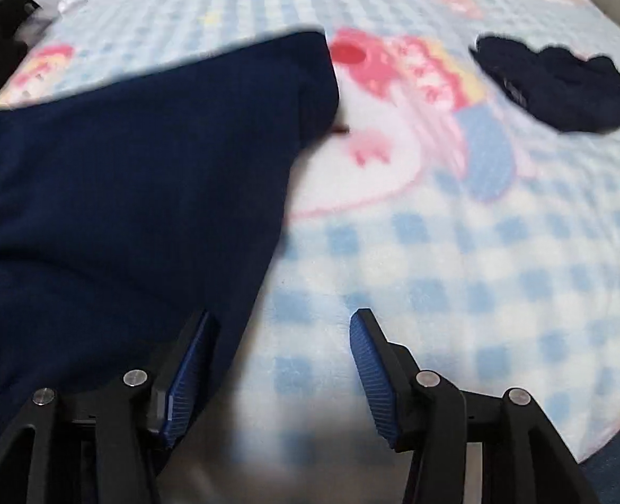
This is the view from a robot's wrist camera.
pixel (167, 492) distance from lens - 9.5 cm
farther from viewpoint pixel (255, 290) vs pixel (318, 96) - pixel (318, 96)
pixel (318, 96) / pixel (255, 290) distance - 11.0 cm
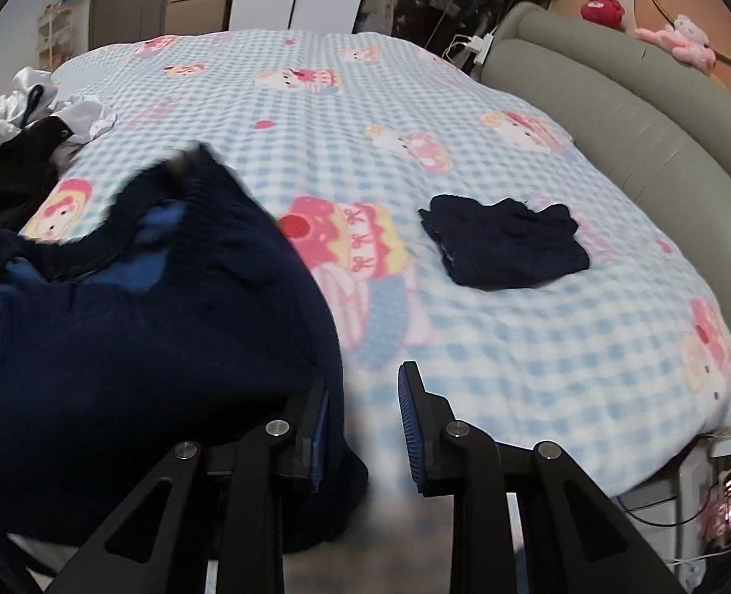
pixel (356, 322) distance from lens - 22.4 cm
farther from viewpoint pixel (352, 94) vs pixel (520, 352) - pixel (352, 94)
pixel (356, 322) / pixel (134, 163) distance - 36.0 cm
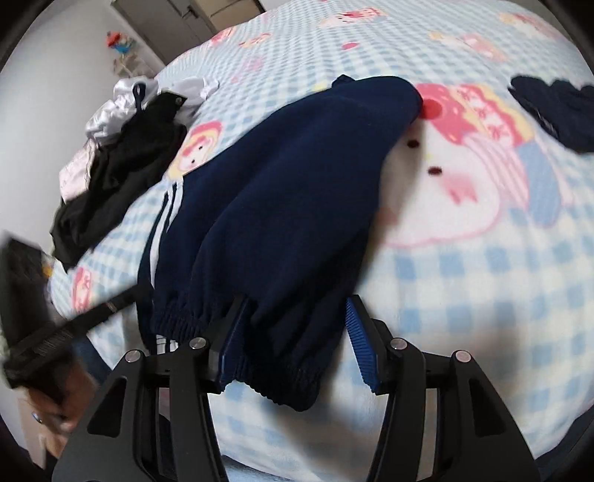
pixel (324, 424) distance from lens - 9.7 cm
farther from viewpoint pixel (301, 182) vs pixel (112, 248) - pixel (112, 248)
pixel (289, 375) / pixel (240, 215) distance - 9.2 cm
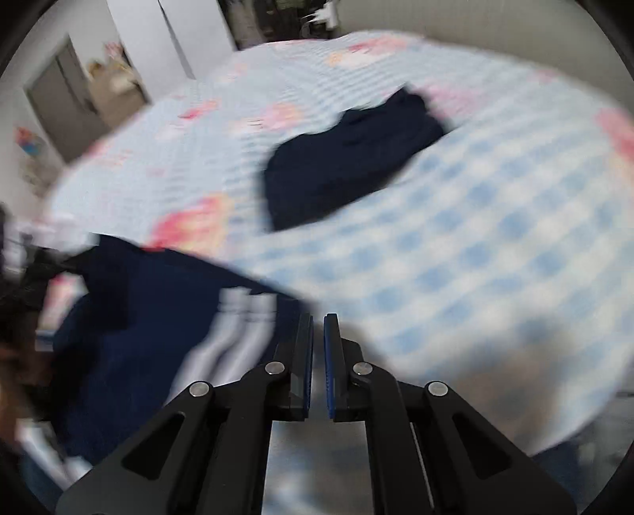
pixel (334, 189) distance from lens - 18.7 cm
farther from viewpoint pixel (354, 102) vs pixel (440, 83) - pixel (354, 102)
pixel (363, 427) / pixel (354, 102) distance - 35.6 cm
